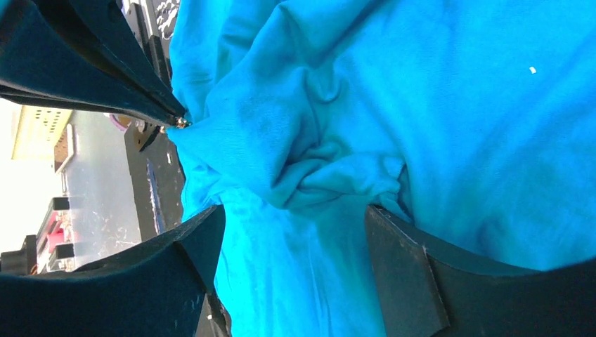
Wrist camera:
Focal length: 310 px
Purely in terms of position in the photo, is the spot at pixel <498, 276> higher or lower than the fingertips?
Lower.
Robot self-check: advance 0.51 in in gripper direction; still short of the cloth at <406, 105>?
Yes.
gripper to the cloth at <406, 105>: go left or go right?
Right.
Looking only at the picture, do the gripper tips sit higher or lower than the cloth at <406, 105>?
Lower.
